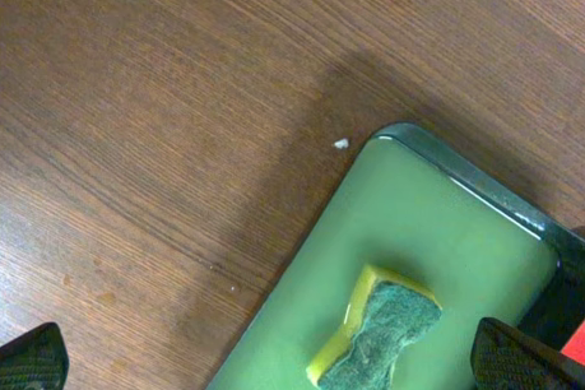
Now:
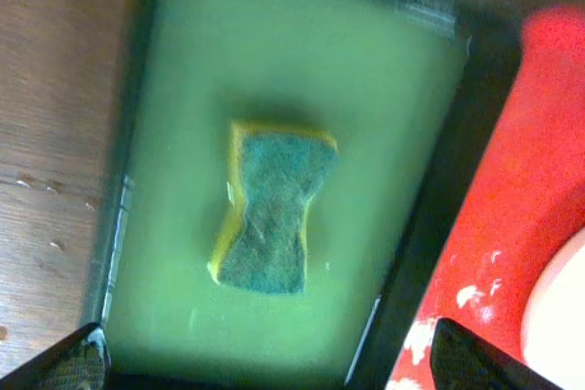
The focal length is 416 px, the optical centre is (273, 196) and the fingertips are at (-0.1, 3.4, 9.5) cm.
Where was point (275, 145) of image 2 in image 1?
[400, 296]
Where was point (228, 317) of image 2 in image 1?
out of view
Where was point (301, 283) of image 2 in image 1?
out of view
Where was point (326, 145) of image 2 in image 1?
[436, 308]
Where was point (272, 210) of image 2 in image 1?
[381, 344]
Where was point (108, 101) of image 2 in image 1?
[281, 219]
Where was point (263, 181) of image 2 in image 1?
[381, 319]
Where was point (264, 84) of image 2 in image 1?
[399, 244]
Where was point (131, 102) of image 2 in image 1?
[308, 228]
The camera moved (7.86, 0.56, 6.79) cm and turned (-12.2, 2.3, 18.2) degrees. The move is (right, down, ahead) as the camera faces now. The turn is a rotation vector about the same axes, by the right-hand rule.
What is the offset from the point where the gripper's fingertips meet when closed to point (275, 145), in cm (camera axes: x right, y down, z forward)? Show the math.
Match in image 1: (400, 296)
Lens distortion: small
Corrected for the turn = (400, 296) rotated by (12.2, -2.3, -18.2) degrees = (390, 166)
Parallax in x = 390 - 275 = 115 px
Pixels from centre = 390 - 273 = 117 px
Depth = (focal length * move right - pixels from centre * move ahead) / parallax = (416 * 7.86 - 117 * 6.79) / 115 = (3269.76 - 794.43) / 115 = 2475.33 / 115 = 21.5 cm
Right of the camera = (x - centre x) * depth / focal length = (275 - 273) * 21.5 / 416 = 0.1 cm
Down from the camera = (y - centre y) * depth / focal length = (145 - 196) * 21.5 / 416 = -2.6 cm
From the fingertips = (right, down, depth) - fingertips = (0.1, -2.6, 21.5) - (-0.1, 3.4, 9.5) = (0.2, -6.0, 12.0) cm
Is that point where the fingertips would close? no
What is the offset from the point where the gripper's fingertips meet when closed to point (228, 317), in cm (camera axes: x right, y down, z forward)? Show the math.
Match in image 1: out of view, so can't triangulate
Depth by eye ~ 27.1 cm
Right of the camera = (x - centre x) * depth / focal length = (228 - 273) * 27.1 / 416 = -2.9 cm
Down from the camera = (y - centre y) * depth / focal length = (317 - 196) * 27.1 / 416 = 7.9 cm
From the fingertips = (right, down, depth) - fingertips = (-2.9, 7.9, 27.1) - (-0.1, 3.4, 9.5) = (-2.8, 4.5, 17.6) cm
Is that point where the fingertips would close? no
